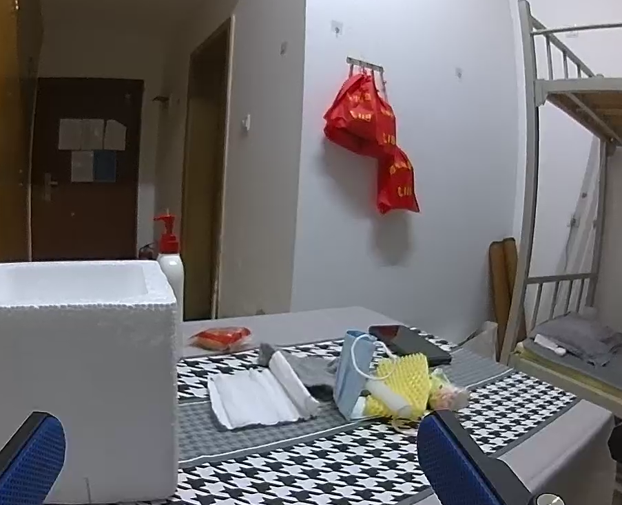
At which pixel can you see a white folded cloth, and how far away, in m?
(258, 400), 0.457 m

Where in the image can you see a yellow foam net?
(406,379)

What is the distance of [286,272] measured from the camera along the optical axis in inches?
69.75

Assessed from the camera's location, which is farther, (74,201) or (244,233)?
(74,201)

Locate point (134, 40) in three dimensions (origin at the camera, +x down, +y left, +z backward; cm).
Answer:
(-213.5, 162.4, -353.2)

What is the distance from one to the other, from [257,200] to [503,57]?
1.848 metres

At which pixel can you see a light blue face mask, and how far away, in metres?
[356, 372], 0.436 metres

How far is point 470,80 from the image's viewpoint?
85.12 inches

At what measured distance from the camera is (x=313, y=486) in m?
0.321

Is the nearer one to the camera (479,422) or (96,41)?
(479,422)

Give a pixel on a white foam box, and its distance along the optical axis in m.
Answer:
[58,375], 0.233 m

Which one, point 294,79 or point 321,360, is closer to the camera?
point 321,360

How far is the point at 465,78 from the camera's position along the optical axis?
213.8 centimetres

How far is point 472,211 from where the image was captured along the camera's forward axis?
7.498 feet

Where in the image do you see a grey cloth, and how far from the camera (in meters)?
(310, 369), 0.536 meters

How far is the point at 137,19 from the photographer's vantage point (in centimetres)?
327.4

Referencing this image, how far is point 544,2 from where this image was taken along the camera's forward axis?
82.09 inches

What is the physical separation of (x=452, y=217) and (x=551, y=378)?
1.046m

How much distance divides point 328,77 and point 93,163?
279.6 cm

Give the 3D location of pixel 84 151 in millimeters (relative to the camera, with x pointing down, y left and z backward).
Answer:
(-986, 2060, -3466)

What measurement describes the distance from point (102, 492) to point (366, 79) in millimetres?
1763

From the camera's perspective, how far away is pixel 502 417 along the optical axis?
46.0 centimetres
